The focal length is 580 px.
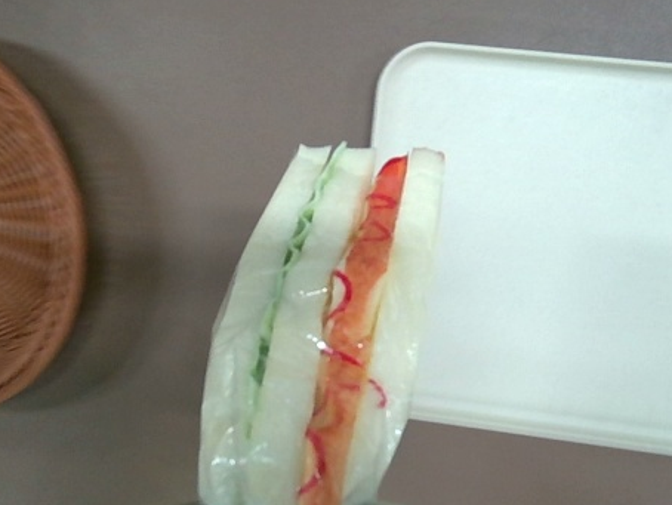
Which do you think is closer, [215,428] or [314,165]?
[215,428]

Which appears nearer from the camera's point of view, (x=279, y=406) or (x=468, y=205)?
(x=279, y=406)

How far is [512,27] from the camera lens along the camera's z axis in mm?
387

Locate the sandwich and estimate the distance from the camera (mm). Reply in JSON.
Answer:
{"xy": [320, 387], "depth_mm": 125}

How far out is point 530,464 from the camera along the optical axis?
0.435 meters

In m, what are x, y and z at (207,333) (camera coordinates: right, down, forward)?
(-0.102, 0.065, 0.458)

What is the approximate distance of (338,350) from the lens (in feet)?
0.426

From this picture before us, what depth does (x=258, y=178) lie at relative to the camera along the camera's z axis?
0.431m

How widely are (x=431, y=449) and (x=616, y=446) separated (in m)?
0.140

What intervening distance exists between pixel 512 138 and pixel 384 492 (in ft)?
0.958

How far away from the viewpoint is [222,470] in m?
0.121

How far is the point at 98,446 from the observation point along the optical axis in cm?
49.1

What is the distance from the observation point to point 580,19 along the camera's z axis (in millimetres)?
380

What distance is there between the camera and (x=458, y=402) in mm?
433

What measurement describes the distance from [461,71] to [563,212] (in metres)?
0.120

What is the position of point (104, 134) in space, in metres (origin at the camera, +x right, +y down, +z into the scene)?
(-0.174, -0.089, 0.443)

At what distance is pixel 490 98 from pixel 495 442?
25.7 cm

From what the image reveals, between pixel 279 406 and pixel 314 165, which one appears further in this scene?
pixel 314 165
